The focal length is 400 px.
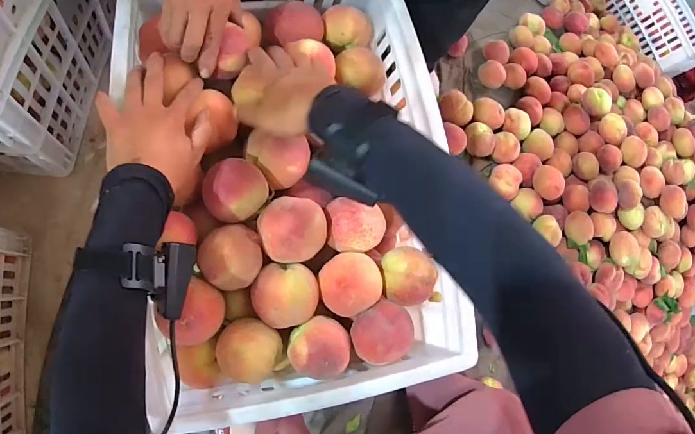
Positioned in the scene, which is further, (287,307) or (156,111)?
(287,307)

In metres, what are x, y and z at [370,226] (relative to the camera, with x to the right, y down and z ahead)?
(0.024, 0.010, 0.419)

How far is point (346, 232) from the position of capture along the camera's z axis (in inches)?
16.48

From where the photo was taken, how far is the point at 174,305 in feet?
1.028

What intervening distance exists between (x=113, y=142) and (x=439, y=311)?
407mm

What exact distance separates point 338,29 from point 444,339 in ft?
1.358

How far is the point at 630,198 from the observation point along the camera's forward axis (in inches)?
26.22

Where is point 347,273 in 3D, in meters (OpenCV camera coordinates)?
(0.000, 0.058, 0.400)

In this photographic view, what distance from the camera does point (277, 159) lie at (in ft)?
1.314

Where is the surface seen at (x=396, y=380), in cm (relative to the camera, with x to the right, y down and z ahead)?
(5.4, 16.5, 37.7)

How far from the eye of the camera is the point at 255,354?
14.39 inches

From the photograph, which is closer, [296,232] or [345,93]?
[345,93]

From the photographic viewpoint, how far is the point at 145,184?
292 millimetres

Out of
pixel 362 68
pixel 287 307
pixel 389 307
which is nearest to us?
pixel 287 307

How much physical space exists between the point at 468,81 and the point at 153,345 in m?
0.805

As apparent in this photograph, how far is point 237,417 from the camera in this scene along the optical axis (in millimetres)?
319

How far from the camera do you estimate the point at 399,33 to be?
45.4 cm

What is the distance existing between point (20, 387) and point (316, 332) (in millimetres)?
576

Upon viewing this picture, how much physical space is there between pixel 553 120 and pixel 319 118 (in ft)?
2.345

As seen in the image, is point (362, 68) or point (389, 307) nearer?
point (389, 307)

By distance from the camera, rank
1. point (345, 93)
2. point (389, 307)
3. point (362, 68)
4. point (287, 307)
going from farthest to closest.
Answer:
point (362, 68), point (389, 307), point (287, 307), point (345, 93)

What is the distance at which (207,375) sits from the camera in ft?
1.250

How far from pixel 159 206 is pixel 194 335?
0.138 m
